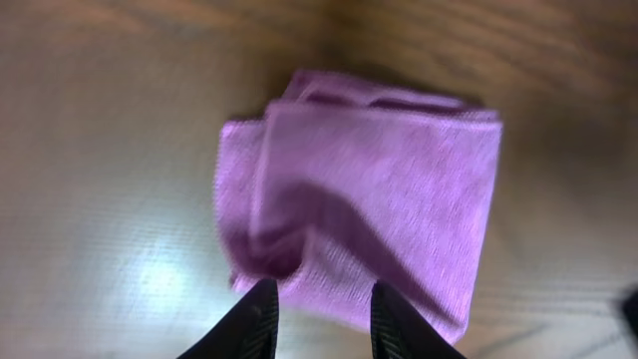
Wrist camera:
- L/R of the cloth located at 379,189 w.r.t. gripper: Right.
